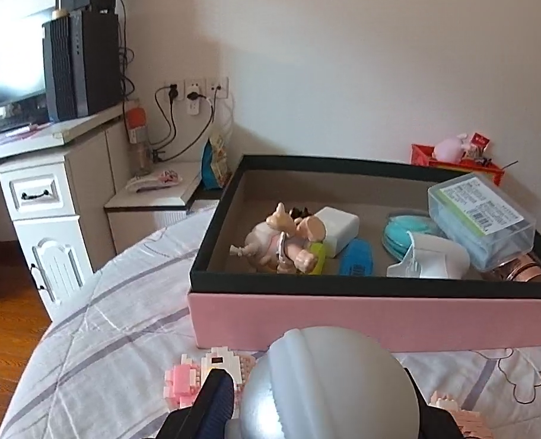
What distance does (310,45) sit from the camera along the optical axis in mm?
1250

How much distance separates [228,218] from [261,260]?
67 millimetres

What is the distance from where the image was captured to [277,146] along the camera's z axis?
141.9 cm

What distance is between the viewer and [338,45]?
1.243 m

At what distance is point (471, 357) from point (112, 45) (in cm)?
138.6

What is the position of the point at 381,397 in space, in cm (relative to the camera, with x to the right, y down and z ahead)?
(2.2, 3.5, 6.4)

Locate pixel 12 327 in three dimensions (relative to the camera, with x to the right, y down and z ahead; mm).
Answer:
(-1093, 388, 1202)

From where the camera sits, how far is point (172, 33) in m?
1.243

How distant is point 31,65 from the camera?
1.136m

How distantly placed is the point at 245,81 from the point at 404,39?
2.020ft

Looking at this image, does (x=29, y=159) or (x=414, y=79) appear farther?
(x=414, y=79)

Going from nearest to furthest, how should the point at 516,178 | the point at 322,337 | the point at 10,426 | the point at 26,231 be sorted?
1. the point at 322,337
2. the point at 10,426
3. the point at 26,231
4. the point at 516,178

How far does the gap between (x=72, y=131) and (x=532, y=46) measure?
5.653 feet

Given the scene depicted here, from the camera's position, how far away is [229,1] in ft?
3.902

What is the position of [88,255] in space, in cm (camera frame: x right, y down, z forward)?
(-57.4, 9.2, 104.5)

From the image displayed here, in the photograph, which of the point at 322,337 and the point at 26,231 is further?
the point at 26,231

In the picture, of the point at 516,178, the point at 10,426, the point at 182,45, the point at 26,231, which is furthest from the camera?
the point at 516,178

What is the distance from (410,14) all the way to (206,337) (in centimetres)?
139.8

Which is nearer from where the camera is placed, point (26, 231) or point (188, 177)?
point (26, 231)

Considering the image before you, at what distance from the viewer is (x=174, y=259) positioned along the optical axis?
0.315 m

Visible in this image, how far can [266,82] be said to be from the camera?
1317mm

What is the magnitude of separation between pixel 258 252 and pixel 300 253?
0.112 feet

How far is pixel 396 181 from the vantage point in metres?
0.405
